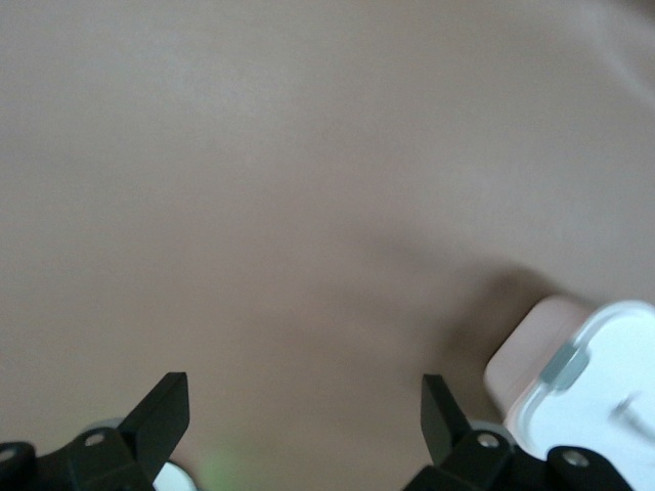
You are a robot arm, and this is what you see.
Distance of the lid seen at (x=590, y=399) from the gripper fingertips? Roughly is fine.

18 in

